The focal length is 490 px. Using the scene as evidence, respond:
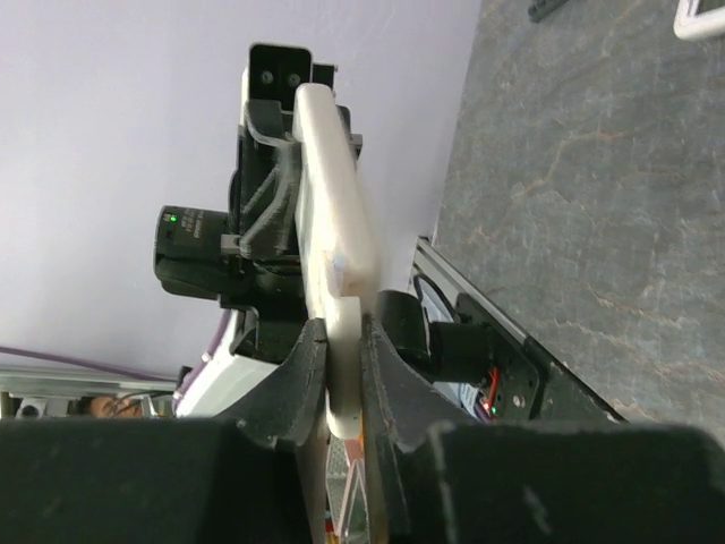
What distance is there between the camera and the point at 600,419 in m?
0.35

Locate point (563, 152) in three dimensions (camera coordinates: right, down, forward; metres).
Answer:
(0.175, -0.104, 0.429)

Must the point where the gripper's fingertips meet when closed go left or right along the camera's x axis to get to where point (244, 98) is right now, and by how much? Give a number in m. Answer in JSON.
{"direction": "left", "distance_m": 0.075}

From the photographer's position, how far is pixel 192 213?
35.1cm

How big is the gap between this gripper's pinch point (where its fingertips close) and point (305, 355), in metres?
0.04

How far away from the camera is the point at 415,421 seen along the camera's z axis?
0.246 ft

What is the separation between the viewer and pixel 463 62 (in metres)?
0.71

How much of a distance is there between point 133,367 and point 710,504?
2.833 feet

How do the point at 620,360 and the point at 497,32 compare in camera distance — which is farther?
the point at 497,32

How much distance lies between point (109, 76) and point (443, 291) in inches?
21.03

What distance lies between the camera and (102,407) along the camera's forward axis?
0.80 metres

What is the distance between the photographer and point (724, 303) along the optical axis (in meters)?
0.27

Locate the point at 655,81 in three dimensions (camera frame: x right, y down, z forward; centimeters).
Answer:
(19.8, -12.9, 33.3)

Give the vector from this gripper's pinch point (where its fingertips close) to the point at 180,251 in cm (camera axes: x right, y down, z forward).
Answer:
(-12.2, -3.2, 18.9)

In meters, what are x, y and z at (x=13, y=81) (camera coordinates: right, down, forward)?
(-0.461, -0.252, 0.628)

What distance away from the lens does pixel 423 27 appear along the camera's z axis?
0.69 metres

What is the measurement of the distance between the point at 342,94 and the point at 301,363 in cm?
65.8

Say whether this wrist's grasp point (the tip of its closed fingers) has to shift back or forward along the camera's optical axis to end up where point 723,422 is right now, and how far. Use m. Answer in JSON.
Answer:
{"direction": "forward", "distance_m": 0.113}

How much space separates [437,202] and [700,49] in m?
0.49

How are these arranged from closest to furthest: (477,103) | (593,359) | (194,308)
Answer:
(593,359) → (477,103) → (194,308)

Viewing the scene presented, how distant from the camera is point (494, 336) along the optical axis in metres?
0.49

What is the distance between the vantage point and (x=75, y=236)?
70.3 centimetres

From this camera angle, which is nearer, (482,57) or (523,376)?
(523,376)

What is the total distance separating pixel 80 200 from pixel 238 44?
0.31 meters

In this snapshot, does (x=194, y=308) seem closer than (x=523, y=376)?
No

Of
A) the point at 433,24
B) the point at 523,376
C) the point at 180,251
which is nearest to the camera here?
the point at 180,251

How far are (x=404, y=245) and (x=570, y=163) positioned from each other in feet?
1.29
